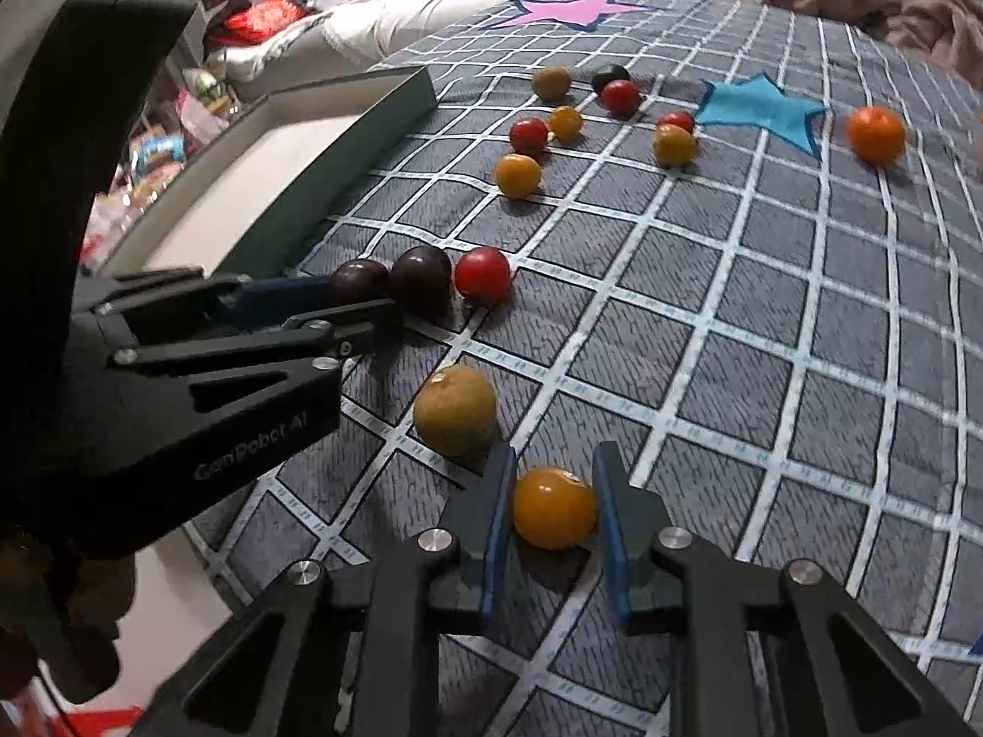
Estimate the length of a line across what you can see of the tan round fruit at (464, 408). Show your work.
Real span ≈ 2.9 cm
Opposite edges: (436, 453), (486, 373)
Apparent span = √((486 - 436)² + (453 - 373)²) = 94 px
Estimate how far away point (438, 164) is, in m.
0.232
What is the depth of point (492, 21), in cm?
42.1
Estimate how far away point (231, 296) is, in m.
0.129
